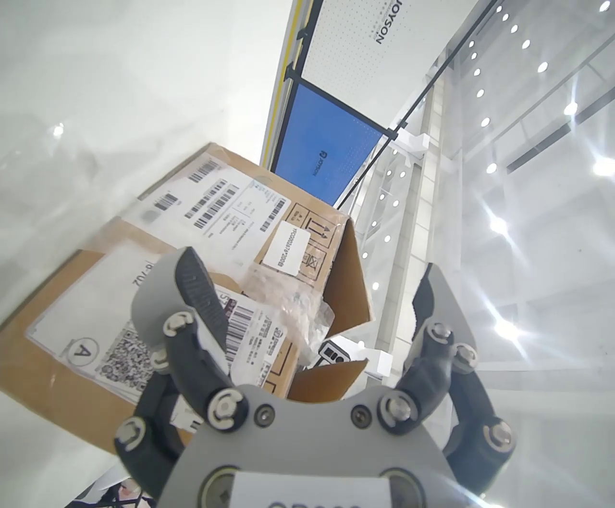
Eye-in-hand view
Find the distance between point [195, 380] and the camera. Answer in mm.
I'd say 67 mm.

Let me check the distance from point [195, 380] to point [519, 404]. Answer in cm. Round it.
505 cm

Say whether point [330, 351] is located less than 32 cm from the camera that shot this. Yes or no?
no

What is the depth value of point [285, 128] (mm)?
It's 2550 mm away.

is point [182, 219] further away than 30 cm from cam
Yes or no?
no

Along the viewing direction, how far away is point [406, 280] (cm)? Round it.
Point [406, 280] sits about 562 cm away.

